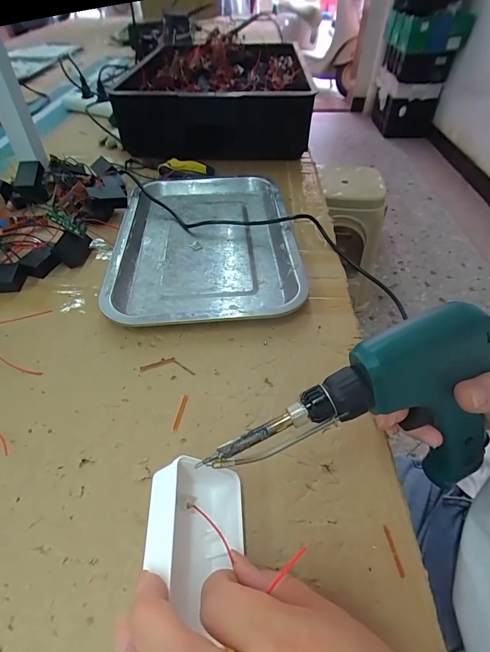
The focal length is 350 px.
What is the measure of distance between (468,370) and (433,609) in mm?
134

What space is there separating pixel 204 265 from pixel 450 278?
172.0 cm

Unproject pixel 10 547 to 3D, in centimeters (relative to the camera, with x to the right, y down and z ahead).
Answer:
(-14.7, 13.9, 21.9)

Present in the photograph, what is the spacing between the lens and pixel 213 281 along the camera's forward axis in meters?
0.390

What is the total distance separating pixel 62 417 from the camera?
281 mm

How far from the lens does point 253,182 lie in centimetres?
53.9

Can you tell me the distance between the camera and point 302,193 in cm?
54.9

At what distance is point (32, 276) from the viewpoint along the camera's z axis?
1.324 ft

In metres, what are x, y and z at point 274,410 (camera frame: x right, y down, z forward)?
(0.023, 0.068, 0.282)

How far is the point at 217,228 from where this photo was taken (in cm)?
46.2

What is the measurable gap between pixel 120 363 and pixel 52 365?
2.43 inches

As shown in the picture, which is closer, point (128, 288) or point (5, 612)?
point (5, 612)

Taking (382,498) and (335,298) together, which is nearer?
(382,498)

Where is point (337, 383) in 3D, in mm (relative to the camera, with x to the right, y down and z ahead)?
(52, 32, 194)

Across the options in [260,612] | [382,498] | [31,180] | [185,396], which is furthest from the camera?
[31,180]

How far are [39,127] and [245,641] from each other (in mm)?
1136

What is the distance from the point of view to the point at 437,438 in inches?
9.38

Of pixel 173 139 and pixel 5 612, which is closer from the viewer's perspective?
pixel 5 612

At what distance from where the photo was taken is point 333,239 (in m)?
0.458

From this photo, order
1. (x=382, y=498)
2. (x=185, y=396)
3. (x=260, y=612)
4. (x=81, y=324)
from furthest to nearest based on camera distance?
(x=81, y=324), (x=185, y=396), (x=382, y=498), (x=260, y=612)

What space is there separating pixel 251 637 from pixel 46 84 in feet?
4.617

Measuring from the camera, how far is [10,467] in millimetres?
253

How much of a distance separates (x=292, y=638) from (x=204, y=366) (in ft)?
0.674
